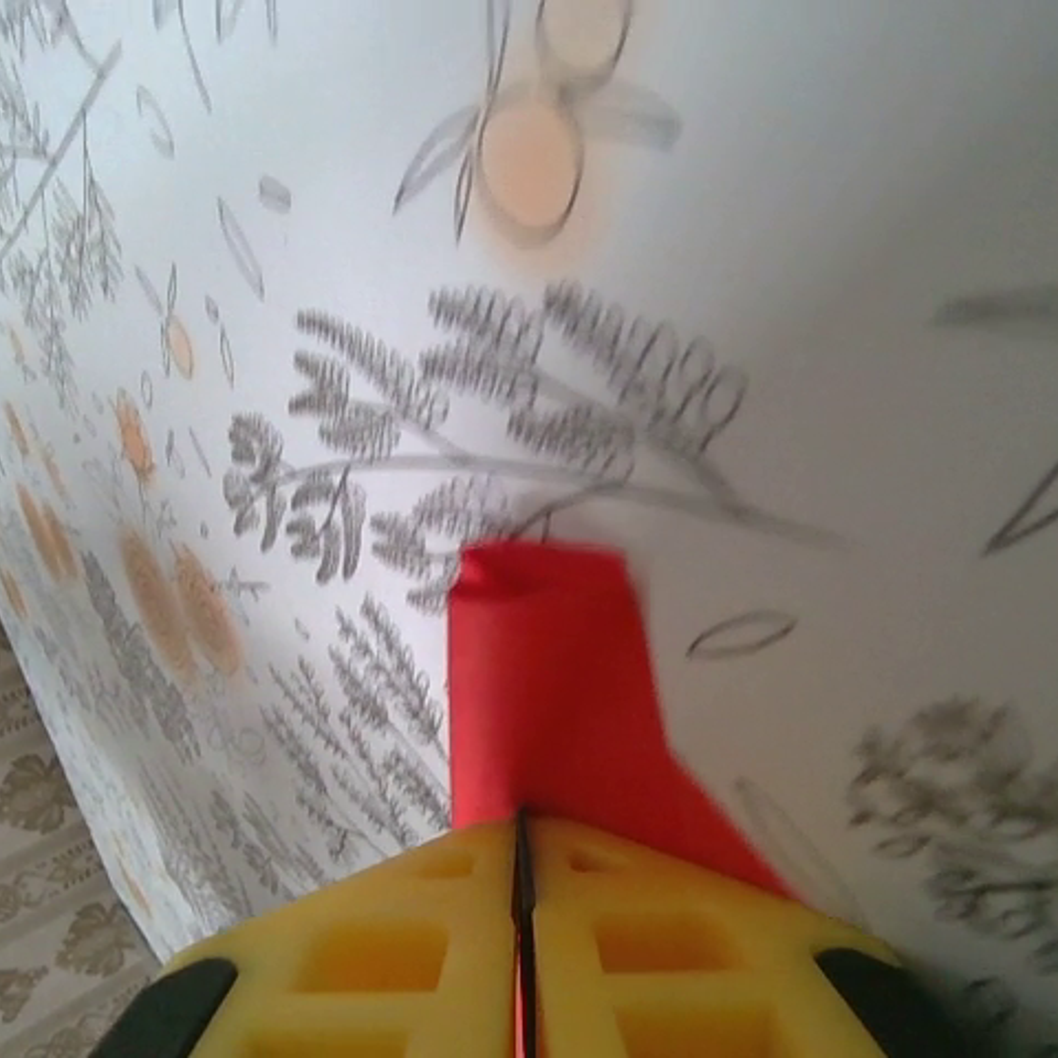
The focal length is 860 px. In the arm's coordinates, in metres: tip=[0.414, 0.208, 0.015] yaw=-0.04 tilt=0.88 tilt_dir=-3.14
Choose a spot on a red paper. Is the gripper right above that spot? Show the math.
Red paper: at (556, 715)
Going straight down, the gripper lands at: (557, 835)
Error right in the picture ≈ 0.003 m
Error up in the picture ≈ 0.021 m
Picture right, in the arm's axes = (cos(yaw), sin(yaw)) = (cos(-0.04), sin(-0.04)) = (0.999, -0.040)
Picture up, in the arm's axes = (-sin(yaw), cos(yaw)) = (0.040, 0.999)
Move = error right × picture right + error up × picture up = 0.003 × (0.999, -0.040) + 0.021 × (0.040, 0.999) = (0.004, 0.021) m
Target = tip + move = (0.414, 0.208) + (0.004, 0.021) = (0.418, 0.229) m
Distance to move = √(0.004² + 0.021²) = 0.021 m
Lined up (within 0.02 m)? 0.021 ≥ 0.02, so no
